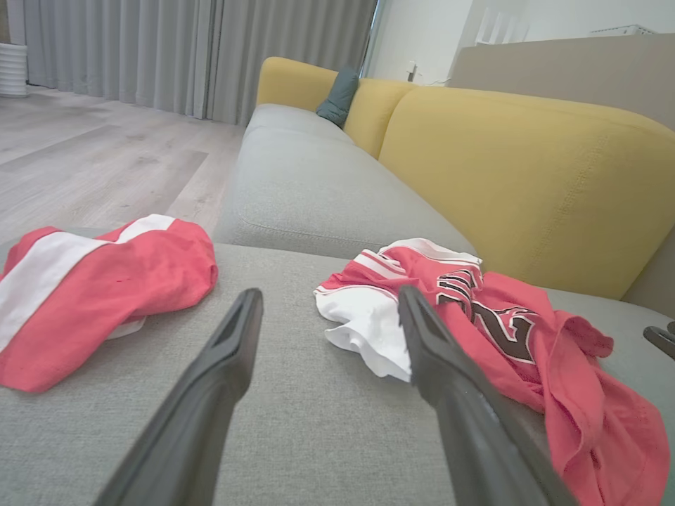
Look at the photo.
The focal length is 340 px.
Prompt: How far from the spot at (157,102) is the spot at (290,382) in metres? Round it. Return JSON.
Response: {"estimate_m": 3.8}

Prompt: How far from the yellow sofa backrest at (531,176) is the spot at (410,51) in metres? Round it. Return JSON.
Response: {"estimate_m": 2.0}

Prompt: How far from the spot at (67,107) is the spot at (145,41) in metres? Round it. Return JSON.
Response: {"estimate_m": 1.0}

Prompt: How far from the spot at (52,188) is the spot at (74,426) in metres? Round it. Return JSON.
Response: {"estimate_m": 1.5}

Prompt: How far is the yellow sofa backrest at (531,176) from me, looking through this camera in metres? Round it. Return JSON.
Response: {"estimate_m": 0.7}

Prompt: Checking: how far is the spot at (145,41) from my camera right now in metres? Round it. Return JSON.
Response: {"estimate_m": 3.0}

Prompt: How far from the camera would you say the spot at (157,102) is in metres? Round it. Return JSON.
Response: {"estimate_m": 3.3}

